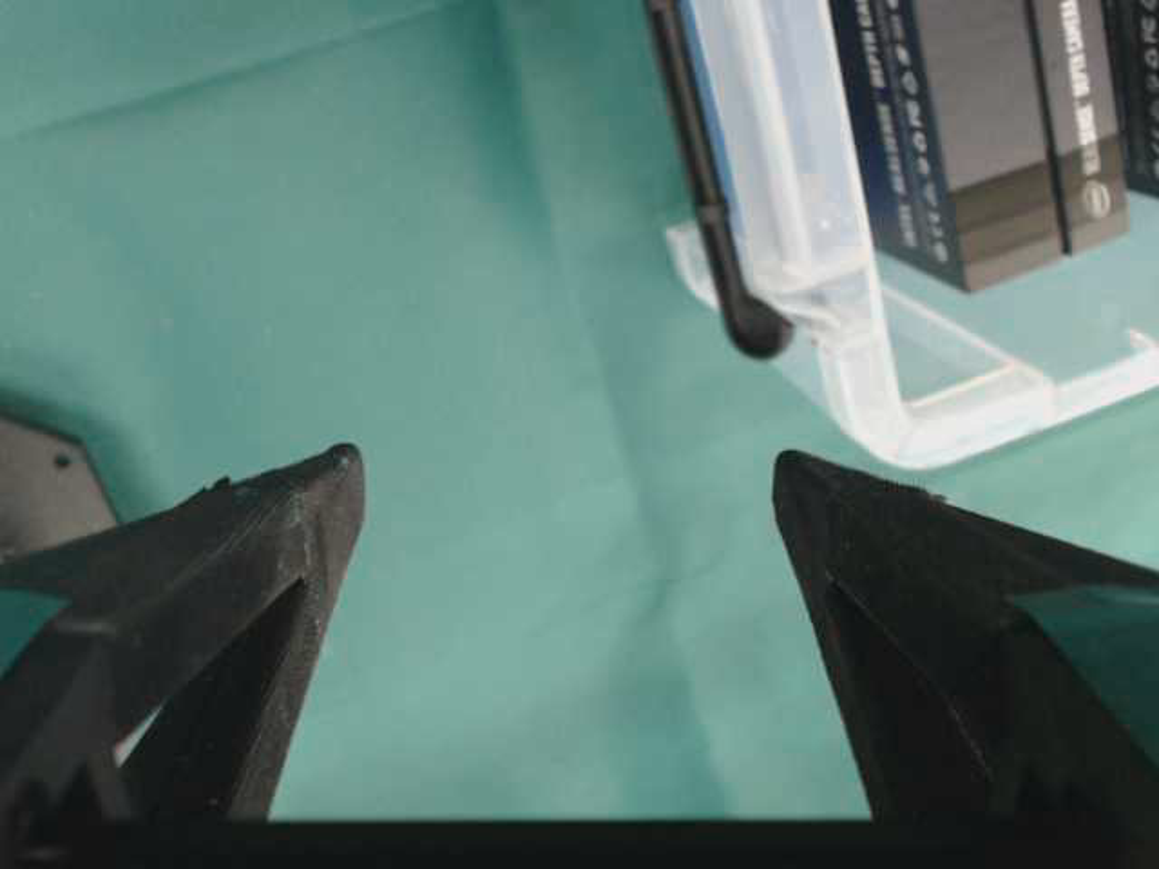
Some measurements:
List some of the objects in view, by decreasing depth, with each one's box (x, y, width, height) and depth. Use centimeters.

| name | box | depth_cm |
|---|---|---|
| dark metal part | [645, 0, 148, 358] | 34.1 |
| clear plastic bin | [686, 0, 473, 469] | 32.2 |
| black box | [1029, 0, 99, 253] | 31.6 |
| black box | [831, 0, 232, 291] | 31.4 |

